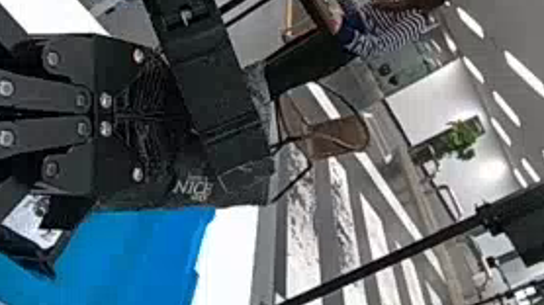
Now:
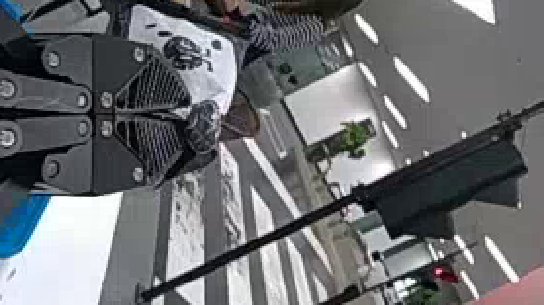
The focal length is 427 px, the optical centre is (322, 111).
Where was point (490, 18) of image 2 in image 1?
out of view
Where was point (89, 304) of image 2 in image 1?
out of view
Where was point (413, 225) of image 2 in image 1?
out of view
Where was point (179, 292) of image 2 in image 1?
out of view
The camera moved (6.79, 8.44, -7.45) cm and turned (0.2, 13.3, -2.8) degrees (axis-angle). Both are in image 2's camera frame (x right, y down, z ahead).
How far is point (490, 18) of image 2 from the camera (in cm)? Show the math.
In image 1: out of view, so can't triangulate
Depth ~ 350.6 cm
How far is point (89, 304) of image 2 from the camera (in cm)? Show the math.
In image 1: out of view, so can't triangulate
Depth ~ 57.5 cm
